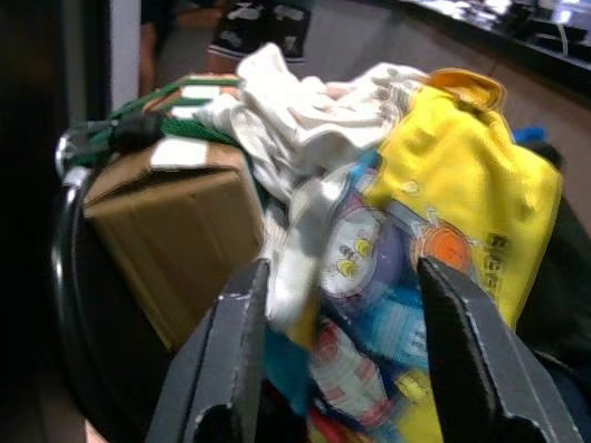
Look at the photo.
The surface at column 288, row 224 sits 33.6 centimetres from the camera.
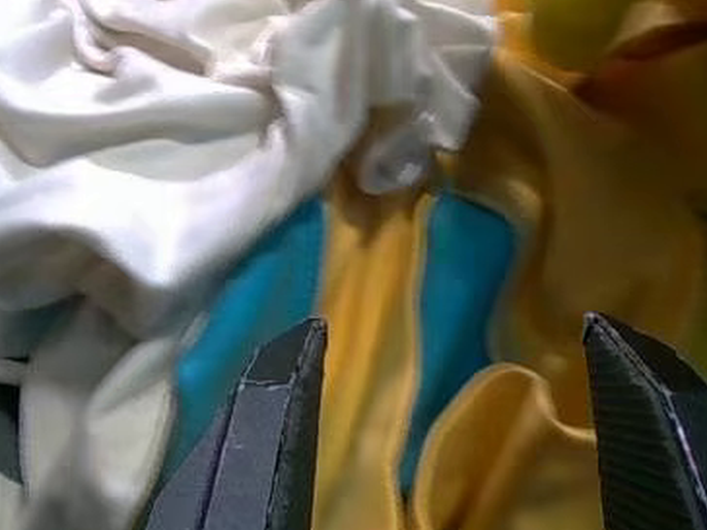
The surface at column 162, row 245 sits 13.9 centimetres from the camera.
